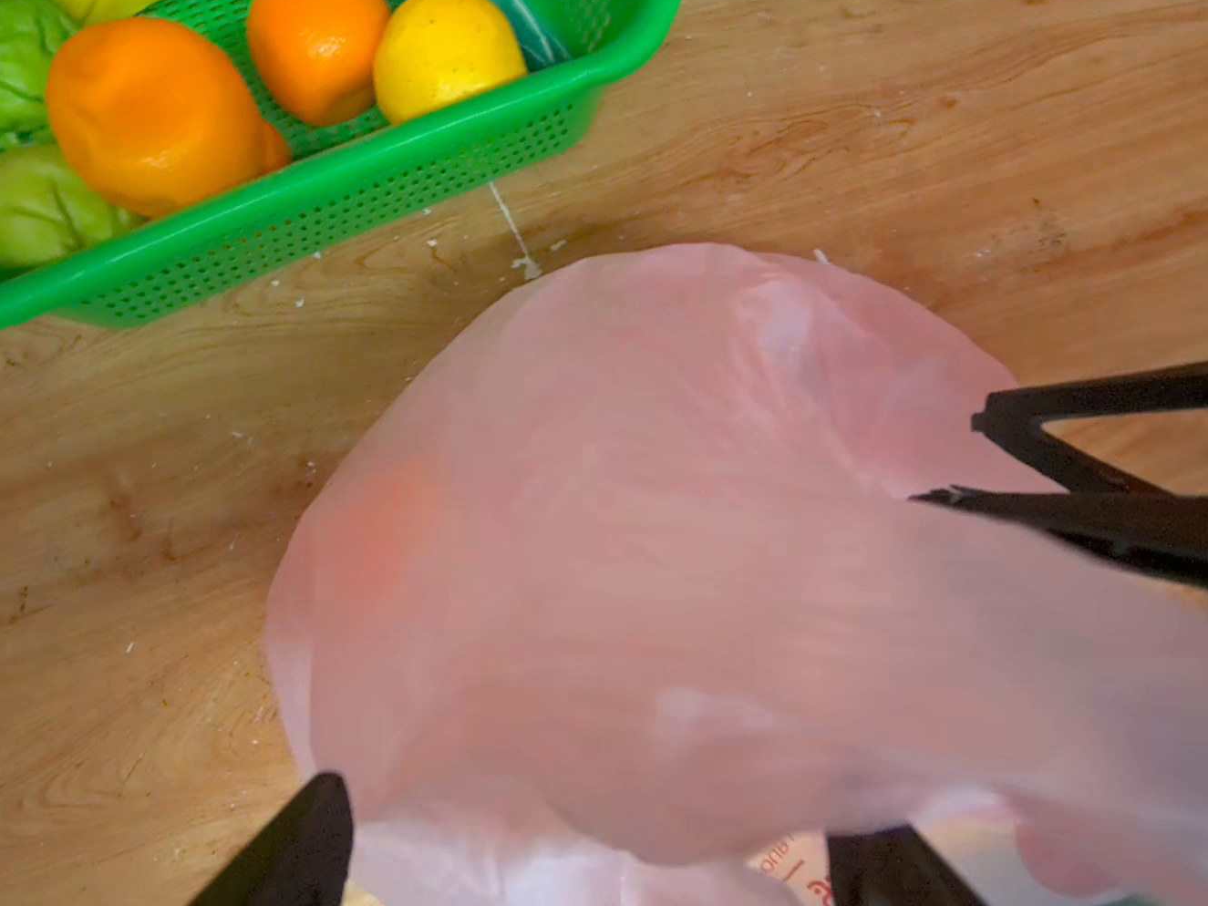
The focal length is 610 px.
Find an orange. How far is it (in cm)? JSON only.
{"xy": [163, 131], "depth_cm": 24.2}
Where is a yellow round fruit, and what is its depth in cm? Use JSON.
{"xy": [449, 56], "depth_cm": 28.4}
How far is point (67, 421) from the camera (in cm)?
32.3
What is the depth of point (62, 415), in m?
0.323
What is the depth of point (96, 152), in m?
0.239
